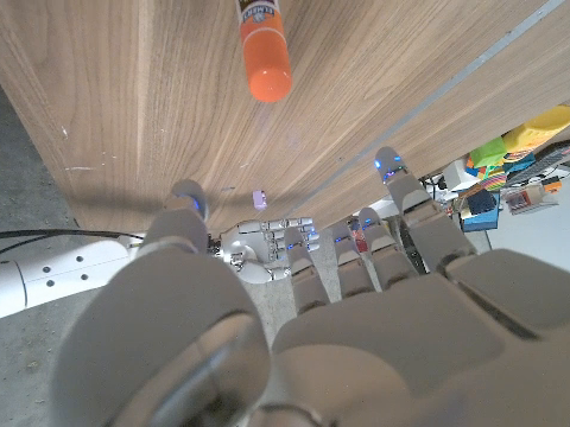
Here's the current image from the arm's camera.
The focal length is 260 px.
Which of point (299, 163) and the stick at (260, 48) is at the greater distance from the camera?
point (299, 163)
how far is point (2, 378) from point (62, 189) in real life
21.7in
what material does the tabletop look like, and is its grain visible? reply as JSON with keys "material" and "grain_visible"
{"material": "wood", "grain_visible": true}
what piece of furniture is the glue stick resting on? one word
table
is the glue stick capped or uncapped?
The glue stick is capped.
